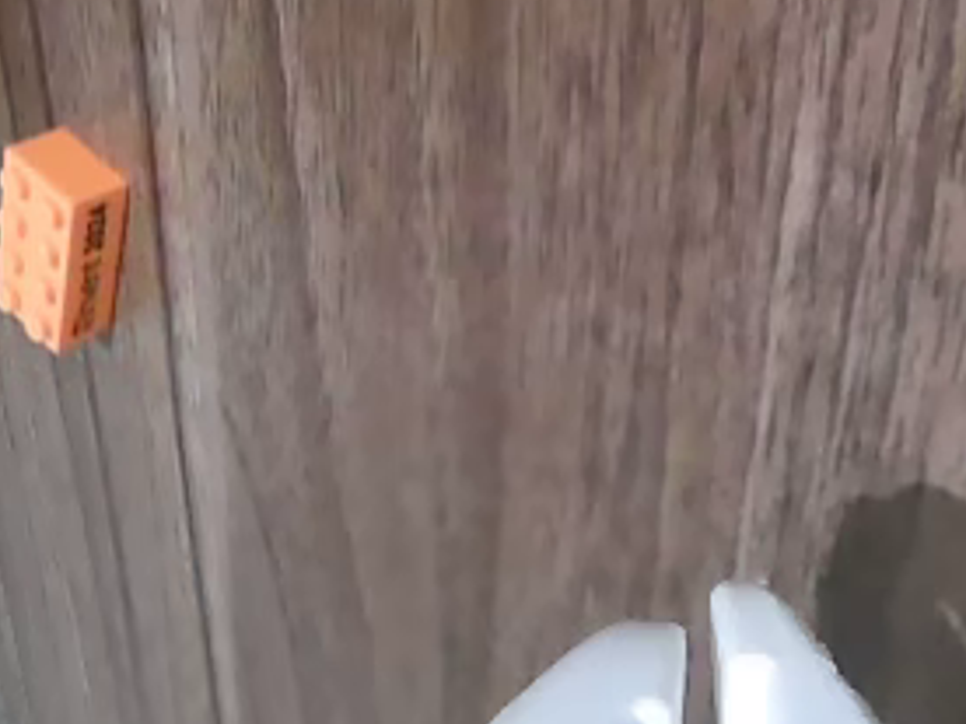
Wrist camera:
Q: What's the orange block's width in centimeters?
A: About 2 centimeters across.
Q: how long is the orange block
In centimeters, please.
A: 4 centimeters end to end.
